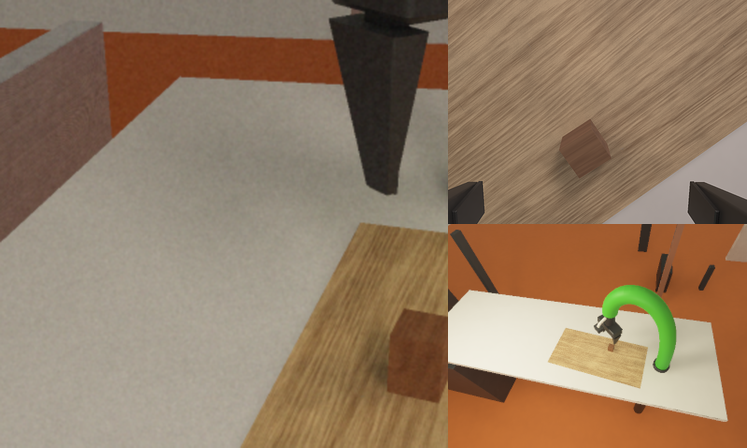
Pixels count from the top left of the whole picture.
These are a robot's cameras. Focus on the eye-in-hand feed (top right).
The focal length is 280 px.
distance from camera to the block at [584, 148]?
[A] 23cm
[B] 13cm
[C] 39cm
[A] 23cm
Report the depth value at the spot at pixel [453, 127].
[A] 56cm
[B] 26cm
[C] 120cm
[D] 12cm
[B] 26cm
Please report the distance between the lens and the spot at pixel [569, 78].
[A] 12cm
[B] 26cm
[B] 26cm
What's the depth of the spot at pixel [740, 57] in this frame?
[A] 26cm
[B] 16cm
[A] 26cm
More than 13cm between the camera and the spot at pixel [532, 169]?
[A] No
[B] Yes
[B] Yes
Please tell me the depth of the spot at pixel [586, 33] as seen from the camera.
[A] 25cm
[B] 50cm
[A] 25cm
